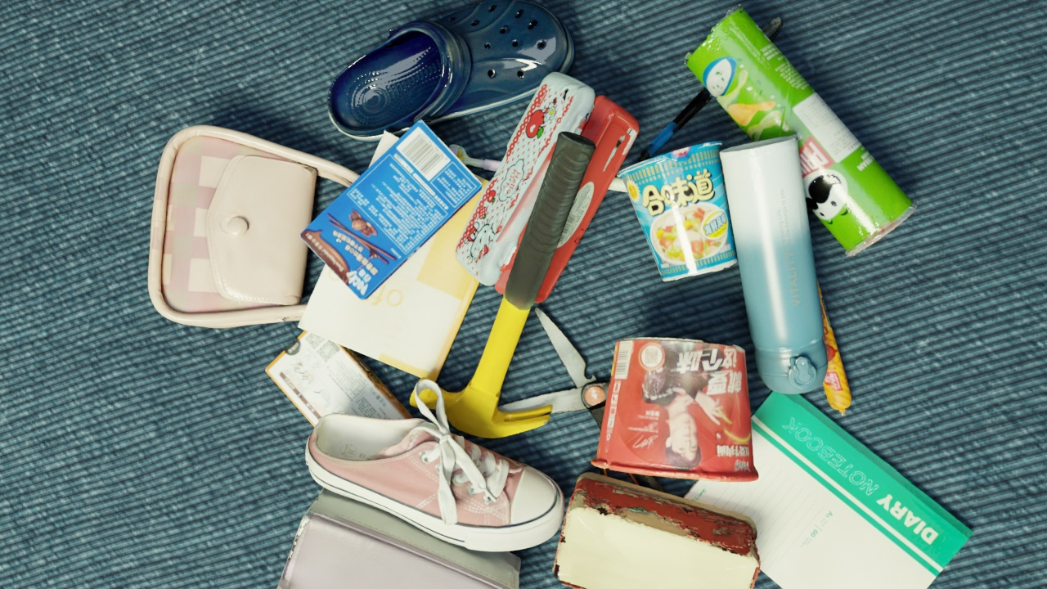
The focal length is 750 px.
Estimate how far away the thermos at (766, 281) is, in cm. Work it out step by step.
Opposite edges: (755, 141), (796, 394)
Real size across the view ≈ 22.3 cm
Size in the image = √((796 − 755)² + (394 − 141)²) = 256 px
Distance = focal length × real size ÷ size in the image = 750 × 22.3 ÷ 256 = 65.3 cm
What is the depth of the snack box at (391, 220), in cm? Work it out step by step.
Opposite edges: (330, 269), (452, 152)
Real size across the view ≈ 15.8 cm
Size in the image = √((452 − 330)² + (269 − 152)²) = 169 px
Distance = focal length × real size ÷ size in the image = 750 × 15.8 ÷ 169 = 70.1 cm
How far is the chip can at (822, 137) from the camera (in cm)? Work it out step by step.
Opposite edges: (711, 30), (885, 234)
Real size across the view ≈ 24.1 cm
Size in the image = √((885 − 711)² + (234 − 30)²) = 268 px
Distance = focal length × real size ÷ size in the image = 750 × 24.1 ÷ 268 = 67.4 cm
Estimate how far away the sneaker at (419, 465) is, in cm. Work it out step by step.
Opposite edges: (319, 419), (560, 525)
Real size across the view ≈ 23.2 cm
Size in the image = √((560 − 319)² + (525 − 419)²) = 263 px
Distance = focal length × real size ÷ size in the image = 750 × 23.2 ÷ 263 = 66.2 cm
